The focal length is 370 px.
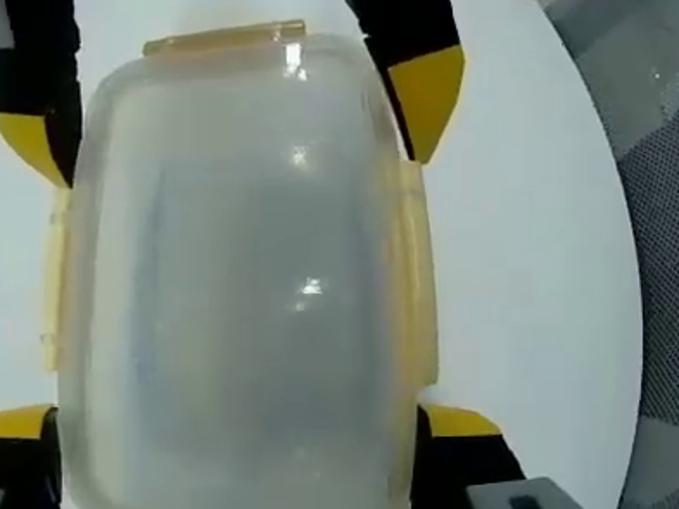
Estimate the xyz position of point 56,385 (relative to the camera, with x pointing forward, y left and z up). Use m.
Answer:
(0.144, 0.146, -0.075)

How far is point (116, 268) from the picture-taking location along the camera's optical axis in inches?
4.61

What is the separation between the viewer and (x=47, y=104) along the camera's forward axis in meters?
0.070

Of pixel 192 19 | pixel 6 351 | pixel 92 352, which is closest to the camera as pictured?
pixel 92 352

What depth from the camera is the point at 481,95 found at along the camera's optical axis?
19.4 centimetres

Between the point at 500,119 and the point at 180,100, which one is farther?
the point at 500,119

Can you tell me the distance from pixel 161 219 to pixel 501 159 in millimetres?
174

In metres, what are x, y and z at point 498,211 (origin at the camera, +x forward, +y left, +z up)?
(0.178, -0.084, 0.021)

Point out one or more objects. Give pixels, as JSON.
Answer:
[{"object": "clear food container", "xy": [239, 297]}]

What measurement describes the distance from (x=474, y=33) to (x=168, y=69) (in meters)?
0.198

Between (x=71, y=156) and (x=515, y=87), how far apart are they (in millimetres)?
240

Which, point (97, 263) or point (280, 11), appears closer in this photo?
point (97, 263)

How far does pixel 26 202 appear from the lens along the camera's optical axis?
16.4cm

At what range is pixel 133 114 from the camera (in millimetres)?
126

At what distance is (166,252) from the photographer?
120 mm

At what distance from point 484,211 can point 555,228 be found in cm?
4.8

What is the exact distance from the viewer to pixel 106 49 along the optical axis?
0.190 m

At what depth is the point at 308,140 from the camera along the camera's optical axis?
0.433ft
